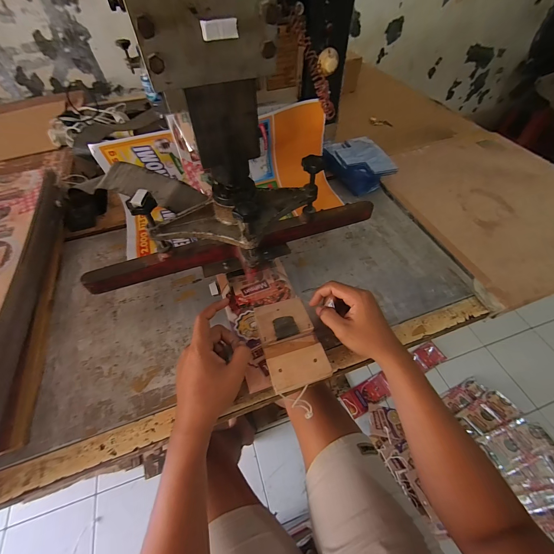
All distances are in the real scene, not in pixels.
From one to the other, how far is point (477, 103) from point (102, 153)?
107.92 inches

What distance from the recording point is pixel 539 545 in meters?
0.299

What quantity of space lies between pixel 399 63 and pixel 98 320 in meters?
2.160

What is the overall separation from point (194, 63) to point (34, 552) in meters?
1.558

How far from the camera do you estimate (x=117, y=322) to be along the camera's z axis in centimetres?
44.8

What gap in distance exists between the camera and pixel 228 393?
13.19 inches

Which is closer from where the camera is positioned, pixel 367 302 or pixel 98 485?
pixel 367 302

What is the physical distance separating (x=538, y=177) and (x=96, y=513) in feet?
5.789

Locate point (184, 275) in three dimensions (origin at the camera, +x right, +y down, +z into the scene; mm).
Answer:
(-174, -4, 506)

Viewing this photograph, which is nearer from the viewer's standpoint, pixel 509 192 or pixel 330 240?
pixel 330 240

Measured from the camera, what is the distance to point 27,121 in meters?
0.915

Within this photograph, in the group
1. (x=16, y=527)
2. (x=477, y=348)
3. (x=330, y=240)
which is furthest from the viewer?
(x=477, y=348)

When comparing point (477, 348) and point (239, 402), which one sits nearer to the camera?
point (239, 402)

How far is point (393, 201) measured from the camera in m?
0.627

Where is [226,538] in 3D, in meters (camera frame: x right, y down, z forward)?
(-0.086, 0.443, 0.457)

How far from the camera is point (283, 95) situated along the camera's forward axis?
1.760 ft

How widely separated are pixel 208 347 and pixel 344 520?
38.5cm

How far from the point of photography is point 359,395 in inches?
47.42

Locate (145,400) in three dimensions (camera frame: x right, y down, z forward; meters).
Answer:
(-0.182, 0.171, 0.372)

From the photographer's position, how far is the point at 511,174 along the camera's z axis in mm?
671

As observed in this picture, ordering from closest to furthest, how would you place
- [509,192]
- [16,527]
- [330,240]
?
[330,240] < [509,192] < [16,527]

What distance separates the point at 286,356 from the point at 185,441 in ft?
0.499

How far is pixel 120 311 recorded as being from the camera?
0.461 metres
